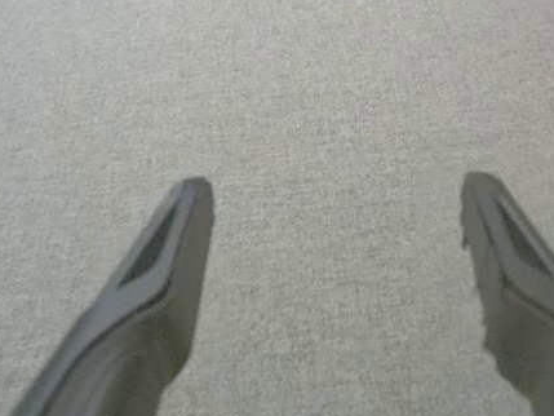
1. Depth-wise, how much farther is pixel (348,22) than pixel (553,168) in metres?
0.072 metres
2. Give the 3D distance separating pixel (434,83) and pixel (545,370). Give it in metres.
0.197 metres
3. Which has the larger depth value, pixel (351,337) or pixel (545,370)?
pixel (351,337)
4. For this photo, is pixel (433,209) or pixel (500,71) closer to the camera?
pixel (433,209)
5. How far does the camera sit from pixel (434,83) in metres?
0.260 metres
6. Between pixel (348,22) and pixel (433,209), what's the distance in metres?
0.120 metres
